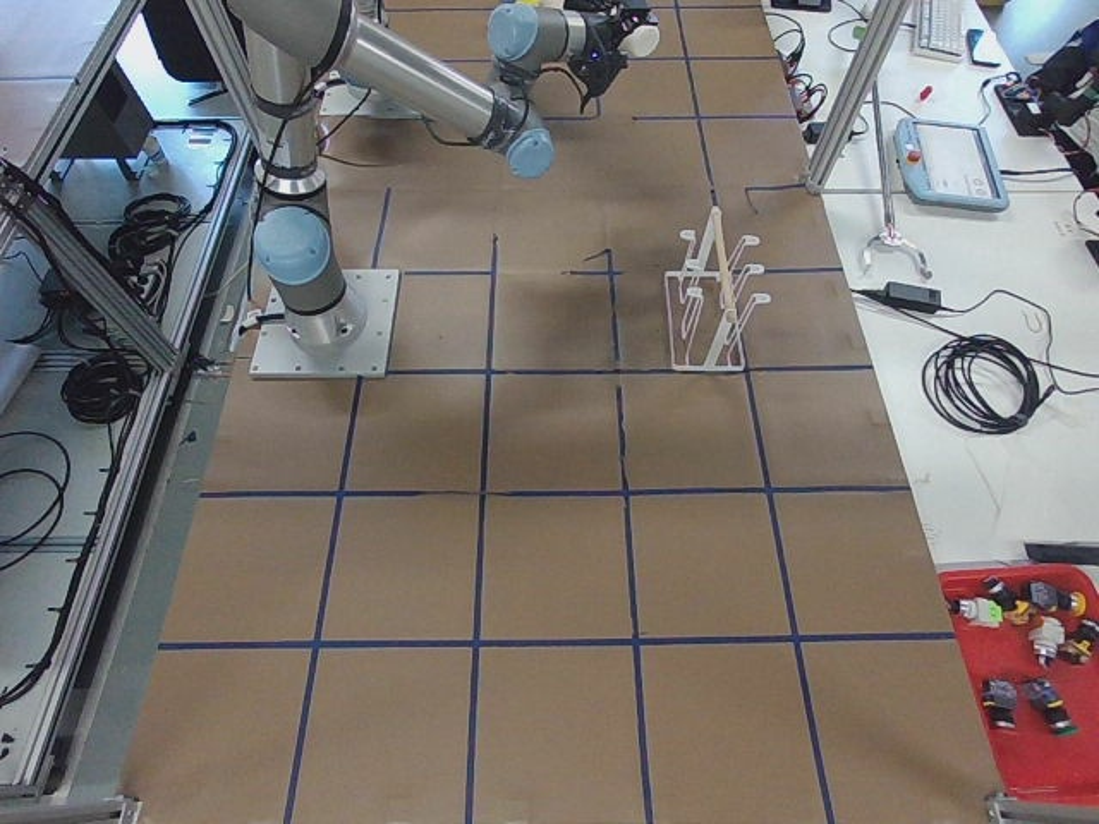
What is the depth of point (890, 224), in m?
1.44
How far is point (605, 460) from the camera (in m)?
1.09
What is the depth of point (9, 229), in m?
1.38
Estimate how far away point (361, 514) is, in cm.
104.9
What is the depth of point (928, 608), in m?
0.96
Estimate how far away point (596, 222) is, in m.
1.37
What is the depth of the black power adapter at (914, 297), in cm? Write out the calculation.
Endpoints: (885, 294), (942, 300)
Physical span ≈ 11.8 cm
Span in pixels = √((942 − 885)² + (300 − 294)²) = 57 px
Focal length ≈ 630 px
Distance = focal length × physical span ÷ span in pixels = 630 × 11.8 ÷ 57 = 130.4 cm
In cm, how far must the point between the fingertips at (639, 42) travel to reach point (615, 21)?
10.5
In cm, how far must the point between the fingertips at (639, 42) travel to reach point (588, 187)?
32.9
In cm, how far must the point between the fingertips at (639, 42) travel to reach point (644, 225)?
34.8
